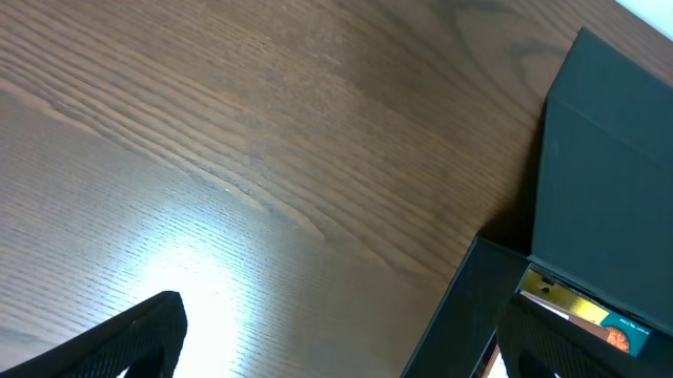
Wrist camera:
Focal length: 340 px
Would you say the point at x=444, y=237 lies more than 200 mm from where the camera is? Write 1 for yes and 0 for no. -> 1
What's the camera's distance to the point at x=159, y=330? Answer in a sentence. -> Looking through the camera, the point at x=159, y=330 is about 83 mm away.
From the camera, how far is the point at x=321, y=169? Answer in a sentence. -> From the viewpoint of this photo, the point at x=321, y=169 is 327 mm away.
Q: distance between the point at x=321, y=169 and the point at x=224, y=69? Answer in a sentence. -> The point at x=321, y=169 and the point at x=224, y=69 sit about 125 mm from each other.
What distance separates the point at x=376, y=353 from the point at x=159, y=330? Reply in plain English. -> Straight-line distance, the point at x=376, y=353 to the point at x=159, y=330: 318 mm.
Find the distance between the point at x=444, y=237 and the point at x=497, y=297. Answer in a sentence. -> The Euclidean distance from the point at x=444, y=237 to the point at x=497, y=297 measures 79 mm.
